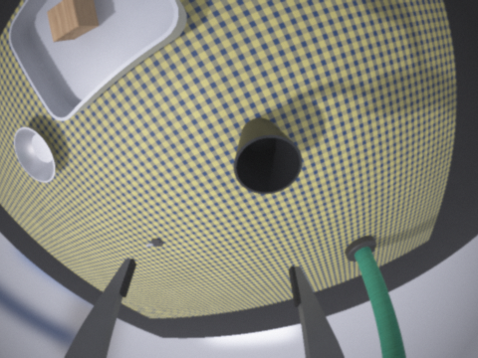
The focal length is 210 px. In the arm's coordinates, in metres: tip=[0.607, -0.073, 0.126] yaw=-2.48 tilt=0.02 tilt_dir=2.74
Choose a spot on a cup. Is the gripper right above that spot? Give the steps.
Cup: pixel (266, 158)
Where the gripper would land: (222, 129)
Error right in the image ≈ 0.063 m
Error up in the image ≈ -0.033 m
Image right, in the arm's axes = (cos(yaw), sin(yaw)) = (cos(-2.48), sin(-2.48)) = (-0.789, -0.614)
Image up, in the arm's axes = (-sin(yaw), cos(yaw)) = (0.614, -0.789)
Move = error right × image right + error up × image up = 0.063 × (-0.789, -0.614) + (-0.033) × (0.614, -0.789) = (-0.070, -0.013) m
Target = tip + move = (0.607, -0.073) + (-0.070, -0.013) = (0.537, -0.086) m
Length of the move = √((-0.070)² + (-0.013)²) = 0.071 m
Lined up (within 0.02 m)? 0.071 ≥ 0.02, so no
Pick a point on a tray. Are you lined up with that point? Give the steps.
Tray: pixel (92, 50)
Where the gripper would land: (222, 129)
Error right in the image ≈ -0.184 m
Error up in the image ≈ 0.132 m
Image right, in the arm's axes = (cos(yaw), sin(yaw)) = (cos(-2.48), sin(-2.48)) = (-0.789, -0.614)
Image up, in the arm's axes = (-sin(yaw), cos(yaw)) = (0.614, -0.789)
Move = error right × image right + error up × image up = -0.184 × (-0.789, -0.614) + 0.132 × (0.614, -0.789) = (0.226, 0.009) m
Target = tip + move = (0.607, -0.073) + (0.226, 0.009) = (0.833, -0.064) m
Length of the move = √(0.226² + 0.009²) = 0.226 m
Lined up (within 0.02 m)? 0.226 ≥ 0.02, so no
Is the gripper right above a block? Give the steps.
Block: pixel (72, 19)
Where the gripper would land: (222, 129)
Error right in the image ≈ -0.177 m
Error up in the image ≈ 0.176 m
Image right, in the arm's axes = (cos(yaw), sin(yaw)) = (cos(-2.48), sin(-2.48)) = (-0.789, -0.614)
Image up, in the arm's axes = (-sin(yaw), cos(yaw)) = (0.614, -0.789)
Move = error right × image right + error up × image up = -0.177 × (-0.789, -0.614) + 0.176 × (0.614, -0.789) = (0.248, -0.030) m
Target = tip + move = (0.607, -0.073) + (0.248, -0.030) = (0.855, -0.103) m
Length of the move = √(0.248² + (-0.030)²) = 0.250 m
Lined up (within 0.02 m)? 0.250 ≥ 0.02, so no
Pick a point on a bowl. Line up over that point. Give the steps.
Bowl: pixel (35, 153)
Where the gripper would land: (222, 129)
Error right in the image ≈ -0.385 m
Error up in the image ≈ -0.031 m
Image right, in the arm's axes = (cos(yaw), sin(yaw)) = (cos(-2.48), sin(-2.48)) = (-0.789, -0.614)
Image up, in the arm's axes = (-sin(yaw), cos(yaw)) = (0.614, -0.789)
Move = error right × image right + error up × image up = -0.385 × (-0.789, -0.614) + (-0.031) × (0.614, -0.789) = (0.285, 0.261) m
Target = tip + move = (0.607, -0.073) + (0.285, 0.261) = (0.892, 0.188) m
Length of the move = √(0.285² + 0.261²) = 0.386 m
Lined up already (within 0.02 m)? 0.386 ≥ 0.02, so no
